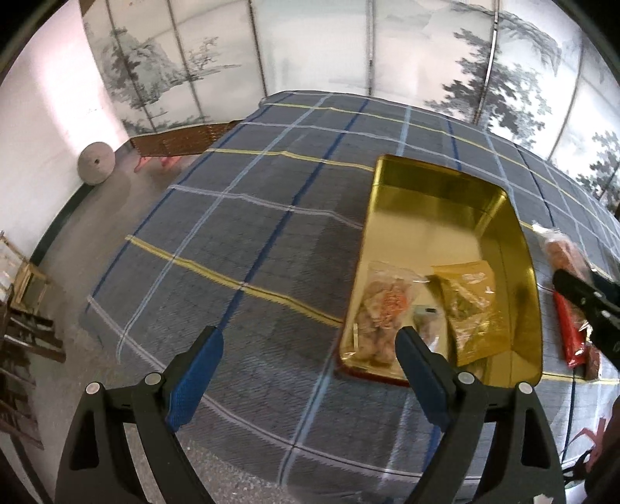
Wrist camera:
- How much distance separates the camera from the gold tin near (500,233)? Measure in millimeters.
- 223 millimeters.
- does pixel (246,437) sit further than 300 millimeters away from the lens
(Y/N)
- N.
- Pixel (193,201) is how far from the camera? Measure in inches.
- 11.8 inches.
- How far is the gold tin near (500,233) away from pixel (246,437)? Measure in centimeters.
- 34.1 centimeters.
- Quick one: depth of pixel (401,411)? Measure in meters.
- 0.149 meters.
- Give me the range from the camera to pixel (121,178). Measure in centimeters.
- 165.0 centimeters.
